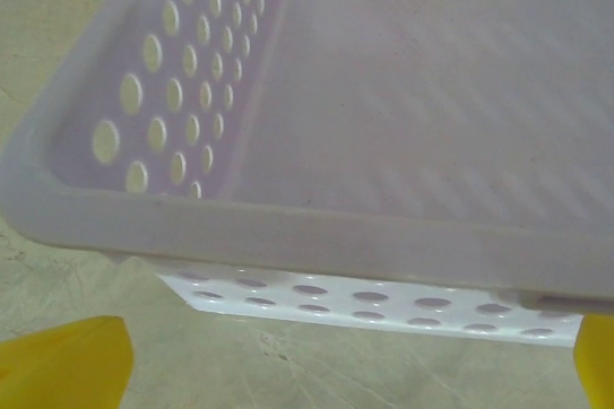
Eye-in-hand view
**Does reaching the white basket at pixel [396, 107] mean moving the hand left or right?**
right

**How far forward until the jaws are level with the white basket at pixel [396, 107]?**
11.6 cm

